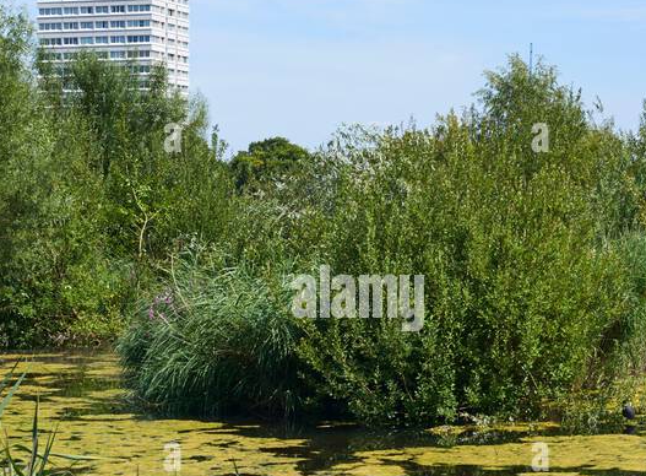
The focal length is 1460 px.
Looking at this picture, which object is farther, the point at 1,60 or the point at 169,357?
the point at 1,60

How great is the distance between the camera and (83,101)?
3844 centimetres

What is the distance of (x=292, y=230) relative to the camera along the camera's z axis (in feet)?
56.2

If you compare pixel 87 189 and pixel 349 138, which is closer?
pixel 349 138

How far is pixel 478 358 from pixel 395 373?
814mm

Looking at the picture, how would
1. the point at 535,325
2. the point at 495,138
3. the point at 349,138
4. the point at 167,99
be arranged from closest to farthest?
the point at 535,325 → the point at 349,138 → the point at 495,138 → the point at 167,99

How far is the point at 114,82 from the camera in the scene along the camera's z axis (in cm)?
3862

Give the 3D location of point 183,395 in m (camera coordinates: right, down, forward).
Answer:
(-1.47, 1.66, 15.36)

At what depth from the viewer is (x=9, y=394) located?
21.0ft

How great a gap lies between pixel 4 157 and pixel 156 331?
919cm

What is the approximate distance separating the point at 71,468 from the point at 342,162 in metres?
5.40

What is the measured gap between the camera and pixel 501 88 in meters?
30.6

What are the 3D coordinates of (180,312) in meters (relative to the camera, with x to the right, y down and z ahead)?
(-1.57, 0.82, 16.15)

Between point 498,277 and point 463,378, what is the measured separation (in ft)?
3.46

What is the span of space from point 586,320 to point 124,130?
871 inches

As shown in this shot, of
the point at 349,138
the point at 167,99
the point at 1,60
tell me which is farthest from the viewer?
the point at 167,99

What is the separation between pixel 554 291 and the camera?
13947mm

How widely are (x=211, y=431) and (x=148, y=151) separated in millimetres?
18406

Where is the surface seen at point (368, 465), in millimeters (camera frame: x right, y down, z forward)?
(377, 1889, 12054)

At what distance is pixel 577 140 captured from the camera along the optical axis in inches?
899

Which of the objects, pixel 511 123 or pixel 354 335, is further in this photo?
pixel 511 123

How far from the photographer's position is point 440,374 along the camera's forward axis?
1354cm

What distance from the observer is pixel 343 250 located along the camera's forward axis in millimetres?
14528
